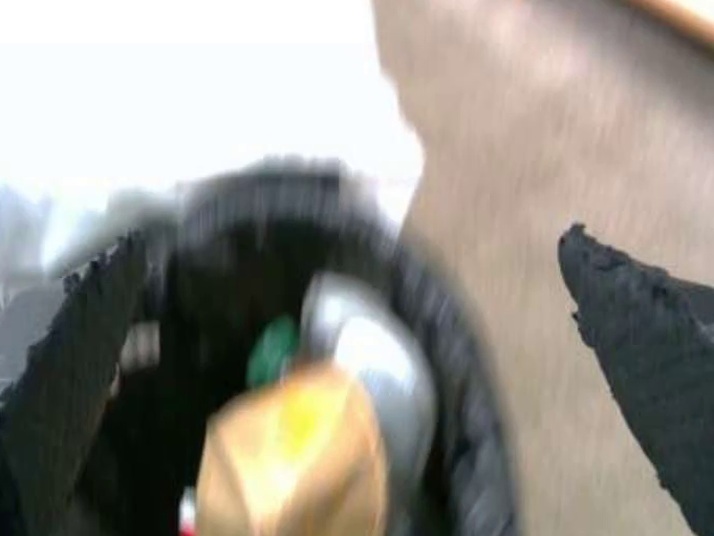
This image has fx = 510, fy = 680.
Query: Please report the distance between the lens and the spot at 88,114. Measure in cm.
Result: 37.7 cm
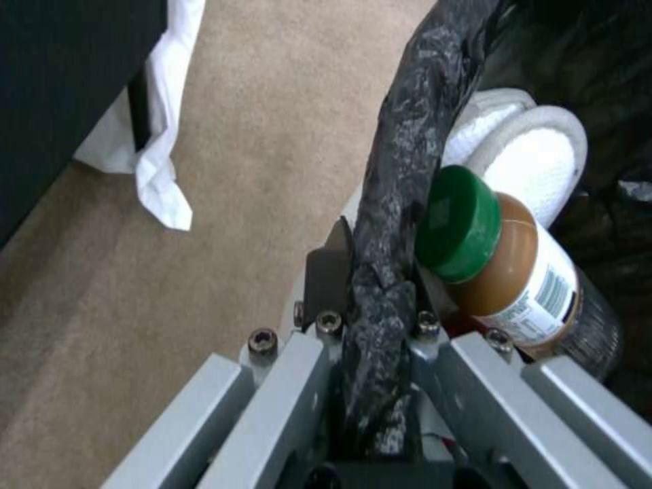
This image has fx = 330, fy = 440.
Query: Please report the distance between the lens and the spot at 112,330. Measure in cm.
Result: 40.9 cm
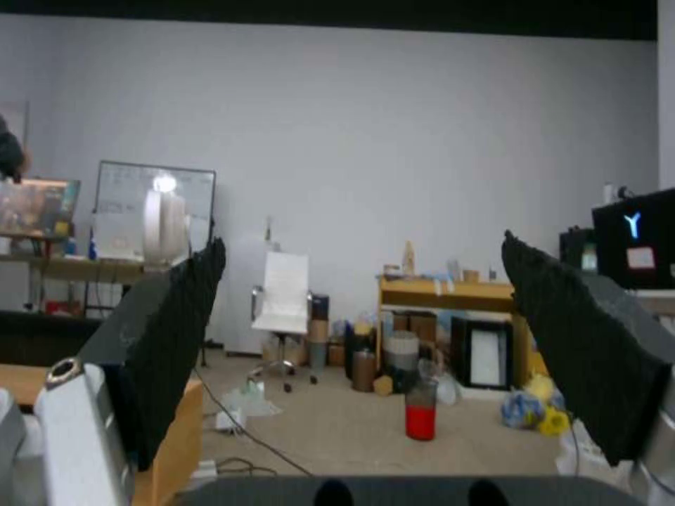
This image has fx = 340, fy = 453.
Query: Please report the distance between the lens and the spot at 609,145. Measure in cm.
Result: 409.6 cm
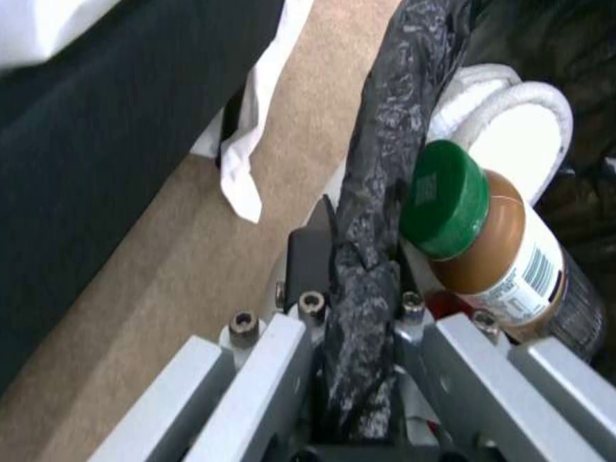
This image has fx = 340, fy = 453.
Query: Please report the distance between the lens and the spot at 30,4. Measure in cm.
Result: 12.3 cm
